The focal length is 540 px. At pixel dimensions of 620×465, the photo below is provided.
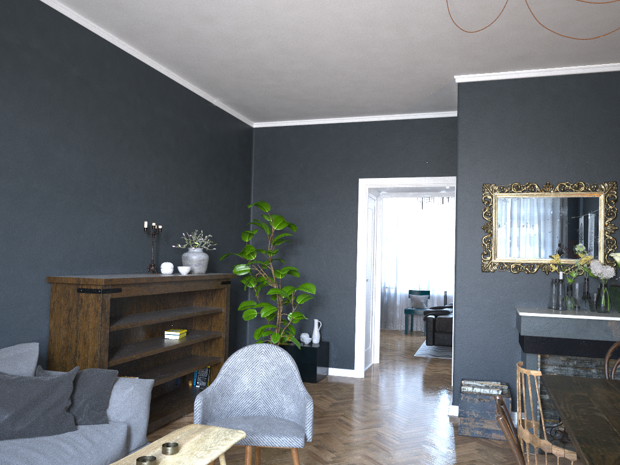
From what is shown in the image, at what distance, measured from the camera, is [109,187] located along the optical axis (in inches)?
163

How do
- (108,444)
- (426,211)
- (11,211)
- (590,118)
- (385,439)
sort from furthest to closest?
(426,211) > (590,118) > (385,439) > (11,211) > (108,444)

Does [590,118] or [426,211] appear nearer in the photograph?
[590,118]

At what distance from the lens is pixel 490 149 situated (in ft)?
15.5

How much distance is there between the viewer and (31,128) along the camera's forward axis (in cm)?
340

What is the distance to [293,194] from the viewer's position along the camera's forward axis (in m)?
6.47

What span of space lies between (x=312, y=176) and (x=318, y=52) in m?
2.19

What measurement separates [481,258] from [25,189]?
3.58m

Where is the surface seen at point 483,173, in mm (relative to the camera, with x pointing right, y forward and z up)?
(1526, 4724, 595)

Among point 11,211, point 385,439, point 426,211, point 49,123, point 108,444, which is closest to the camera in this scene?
point 108,444

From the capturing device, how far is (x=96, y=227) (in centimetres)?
399

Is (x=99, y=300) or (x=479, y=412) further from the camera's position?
(x=479, y=412)

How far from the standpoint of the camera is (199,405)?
2883mm

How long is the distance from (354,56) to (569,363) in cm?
308

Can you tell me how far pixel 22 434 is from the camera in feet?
8.40

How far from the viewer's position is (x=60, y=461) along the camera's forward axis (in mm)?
2468

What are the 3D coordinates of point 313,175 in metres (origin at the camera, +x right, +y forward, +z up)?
(0.05, 6.40, 0.78)

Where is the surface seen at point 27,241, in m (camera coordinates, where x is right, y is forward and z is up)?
(-1.78, 3.39, 0.00)

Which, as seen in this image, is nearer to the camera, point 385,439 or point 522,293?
point 385,439

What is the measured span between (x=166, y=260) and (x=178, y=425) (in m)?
1.46

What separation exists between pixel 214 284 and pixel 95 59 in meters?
2.09

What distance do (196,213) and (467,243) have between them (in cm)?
263

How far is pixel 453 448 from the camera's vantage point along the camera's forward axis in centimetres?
385
